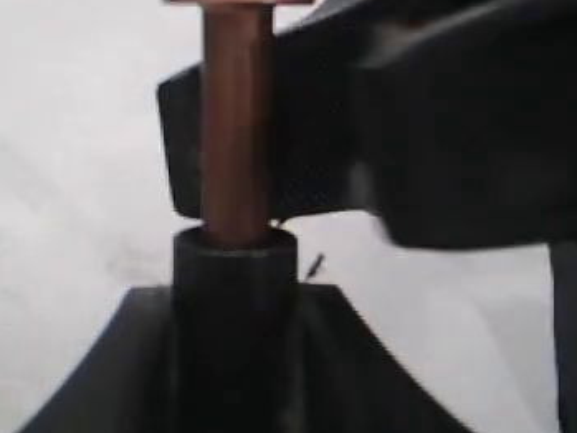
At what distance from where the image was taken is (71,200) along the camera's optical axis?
0.427 metres

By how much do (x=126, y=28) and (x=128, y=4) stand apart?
35mm

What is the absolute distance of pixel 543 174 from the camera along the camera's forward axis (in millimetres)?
108

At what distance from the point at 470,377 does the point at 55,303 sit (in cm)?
21.2

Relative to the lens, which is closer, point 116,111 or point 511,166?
point 511,166

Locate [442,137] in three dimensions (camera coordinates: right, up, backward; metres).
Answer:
(0.020, 0.010, -0.107)

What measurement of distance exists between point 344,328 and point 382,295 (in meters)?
0.360

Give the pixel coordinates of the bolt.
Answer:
(235,88)

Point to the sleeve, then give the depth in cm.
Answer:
[232, 418], 10.6 cm

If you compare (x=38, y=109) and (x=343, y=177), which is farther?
(x=38, y=109)

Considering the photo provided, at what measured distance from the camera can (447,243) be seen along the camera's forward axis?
0.111 meters

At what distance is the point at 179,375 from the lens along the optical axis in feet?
0.357

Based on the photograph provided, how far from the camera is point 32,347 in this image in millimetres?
357

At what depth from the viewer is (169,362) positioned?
0.348 ft

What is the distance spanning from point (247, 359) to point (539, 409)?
0.365 meters

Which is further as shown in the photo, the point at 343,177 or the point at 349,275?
the point at 349,275

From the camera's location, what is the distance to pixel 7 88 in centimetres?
47.3

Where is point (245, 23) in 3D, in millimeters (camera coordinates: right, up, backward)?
(-5, 25, -104)

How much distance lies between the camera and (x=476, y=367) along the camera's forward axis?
1.462ft
